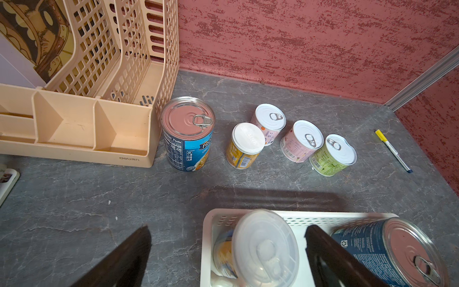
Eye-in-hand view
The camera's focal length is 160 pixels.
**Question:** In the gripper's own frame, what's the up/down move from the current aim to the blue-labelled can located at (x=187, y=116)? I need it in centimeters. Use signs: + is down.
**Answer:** -0.6

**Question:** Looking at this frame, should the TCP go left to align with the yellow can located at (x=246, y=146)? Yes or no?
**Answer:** No.

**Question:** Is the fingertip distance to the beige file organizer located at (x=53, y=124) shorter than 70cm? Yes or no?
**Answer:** Yes.

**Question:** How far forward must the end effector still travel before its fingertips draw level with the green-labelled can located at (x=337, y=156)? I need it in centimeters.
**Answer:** 24.0

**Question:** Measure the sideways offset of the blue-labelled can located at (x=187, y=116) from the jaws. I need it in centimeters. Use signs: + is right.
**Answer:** -6.6

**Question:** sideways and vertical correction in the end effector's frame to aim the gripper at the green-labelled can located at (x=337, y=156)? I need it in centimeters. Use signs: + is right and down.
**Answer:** (24.0, 9.7)

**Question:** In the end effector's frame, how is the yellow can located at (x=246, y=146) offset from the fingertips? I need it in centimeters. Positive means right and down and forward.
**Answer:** (3.4, 5.2, 20.1)

